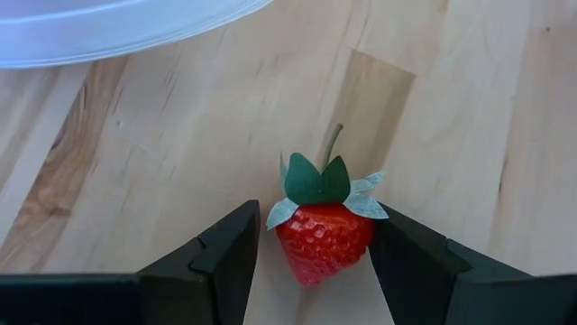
the red strawberry at (325,236) broader than 1.4 centimetres
(Y/N)
Y

